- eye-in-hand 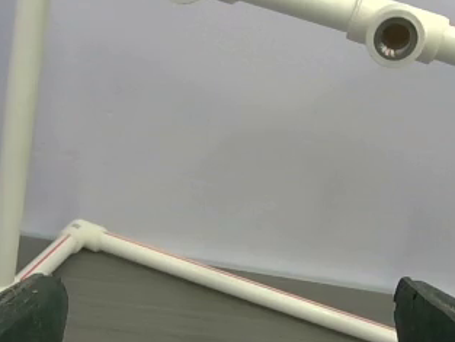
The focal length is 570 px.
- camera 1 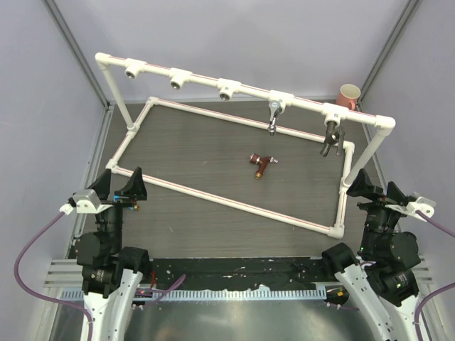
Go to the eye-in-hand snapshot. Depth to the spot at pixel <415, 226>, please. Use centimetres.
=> around 83.3 cm
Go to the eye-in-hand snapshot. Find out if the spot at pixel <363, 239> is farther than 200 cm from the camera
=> no
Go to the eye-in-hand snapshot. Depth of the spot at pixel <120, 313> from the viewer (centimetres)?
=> around 63.8 cm
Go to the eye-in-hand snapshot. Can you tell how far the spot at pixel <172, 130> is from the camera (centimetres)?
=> around 74.6 cm
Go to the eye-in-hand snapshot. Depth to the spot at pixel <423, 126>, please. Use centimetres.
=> around 77.2 cm
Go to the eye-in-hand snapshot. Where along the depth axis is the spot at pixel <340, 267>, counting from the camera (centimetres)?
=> around 85.1 cm
